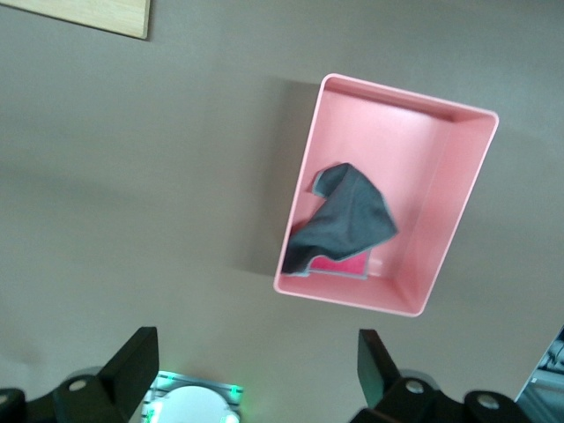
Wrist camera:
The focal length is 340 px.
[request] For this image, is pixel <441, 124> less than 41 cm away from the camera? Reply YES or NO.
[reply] NO
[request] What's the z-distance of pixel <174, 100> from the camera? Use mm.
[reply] Approximately 530 mm.
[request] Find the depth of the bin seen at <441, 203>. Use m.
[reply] About 0.542 m from the camera.
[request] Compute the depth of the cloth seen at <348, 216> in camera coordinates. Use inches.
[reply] Maybe 22.7 in.
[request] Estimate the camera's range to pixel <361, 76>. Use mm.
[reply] 521 mm.
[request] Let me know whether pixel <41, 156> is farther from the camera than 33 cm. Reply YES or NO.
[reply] YES
